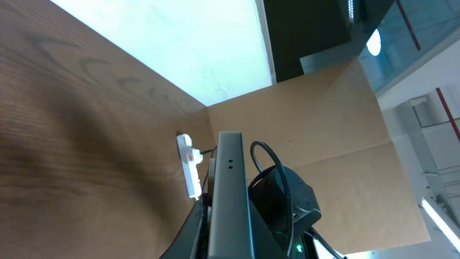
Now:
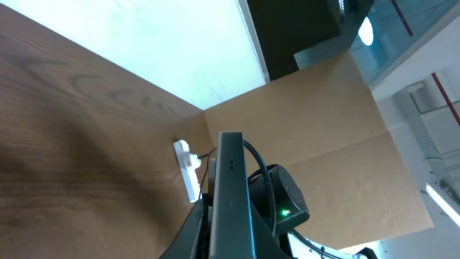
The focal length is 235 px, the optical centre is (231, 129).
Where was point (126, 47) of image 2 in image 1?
[138, 35]
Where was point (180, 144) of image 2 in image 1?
[183, 138]
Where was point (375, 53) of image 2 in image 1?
[381, 64]
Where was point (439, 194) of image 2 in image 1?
[434, 209]
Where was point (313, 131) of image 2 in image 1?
[317, 135]
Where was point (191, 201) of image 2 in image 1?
[190, 196]
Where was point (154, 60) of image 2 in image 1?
[164, 50]
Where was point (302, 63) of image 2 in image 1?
[308, 68]
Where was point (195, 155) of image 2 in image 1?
[198, 150]
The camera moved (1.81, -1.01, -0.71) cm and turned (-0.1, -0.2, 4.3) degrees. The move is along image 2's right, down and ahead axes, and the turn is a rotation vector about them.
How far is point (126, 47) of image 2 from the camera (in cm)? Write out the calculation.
Match in image 1: (138, 35)
Lens distortion: small
Without the rotation = (138, 35) rotated by (0.1, 0.2, -4.3) degrees = (132, 42)
Shift in x = 132 - 126 = 6 px, too small to triangulate
Depth ≈ 58.3 cm
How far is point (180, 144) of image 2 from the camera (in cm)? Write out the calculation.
Match in image 1: (183, 138)
Lens distortion: small
Without the rotation = (183, 138) rotated by (0.1, 0.2, -4.3) degrees = (185, 141)
Shift in x = 185 - 180 = 5 px, too small to triangulate
Depth ≈ 77.0 cm
